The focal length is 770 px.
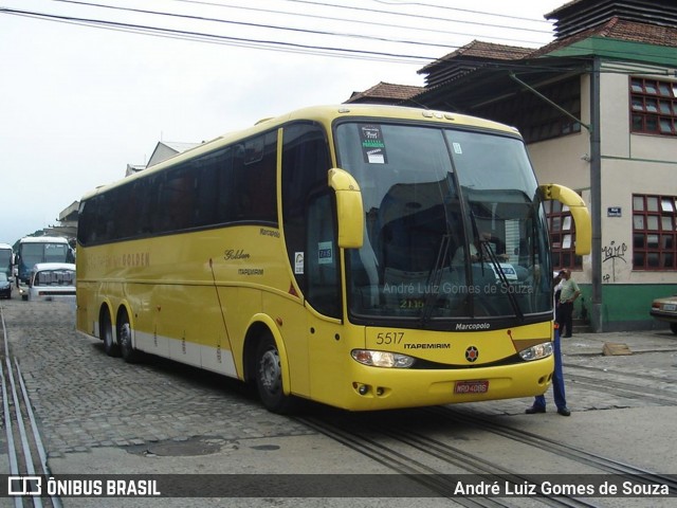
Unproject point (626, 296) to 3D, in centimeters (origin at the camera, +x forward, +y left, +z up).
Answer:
(2052, -766, -114)

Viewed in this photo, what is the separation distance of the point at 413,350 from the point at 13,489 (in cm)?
354

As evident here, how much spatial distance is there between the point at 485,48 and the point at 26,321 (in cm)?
1757

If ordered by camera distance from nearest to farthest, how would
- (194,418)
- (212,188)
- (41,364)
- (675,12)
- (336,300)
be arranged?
(336,300), (194,418), (212,188), (41,364), (675,12)

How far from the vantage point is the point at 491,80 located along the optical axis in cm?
2173

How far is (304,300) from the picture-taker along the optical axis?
7.93 metres

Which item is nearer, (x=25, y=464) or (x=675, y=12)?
(x=25, y=464)

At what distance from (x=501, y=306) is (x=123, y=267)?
345 inches

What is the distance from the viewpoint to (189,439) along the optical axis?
25.0 feet

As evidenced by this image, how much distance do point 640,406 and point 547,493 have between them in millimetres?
4557

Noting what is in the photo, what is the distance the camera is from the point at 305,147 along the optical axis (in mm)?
8125

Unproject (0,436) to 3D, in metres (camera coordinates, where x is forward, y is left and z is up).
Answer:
(7.74, 3.39, -1.83)

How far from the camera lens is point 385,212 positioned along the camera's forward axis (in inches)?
290

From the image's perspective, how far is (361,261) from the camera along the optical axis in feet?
23.6

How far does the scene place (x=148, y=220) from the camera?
13.0 m

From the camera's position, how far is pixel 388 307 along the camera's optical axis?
23.6 feet

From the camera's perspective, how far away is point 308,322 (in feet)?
25.8

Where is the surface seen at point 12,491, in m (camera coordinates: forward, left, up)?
(5.81, 2.46, -1.79)

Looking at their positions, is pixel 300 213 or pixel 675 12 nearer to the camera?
pixel 300 213

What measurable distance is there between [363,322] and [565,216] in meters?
15.6

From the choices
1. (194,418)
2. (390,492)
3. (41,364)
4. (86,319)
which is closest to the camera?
(390,492)

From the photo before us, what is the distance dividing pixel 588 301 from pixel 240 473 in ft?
52.5

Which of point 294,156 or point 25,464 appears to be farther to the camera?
point 294,156
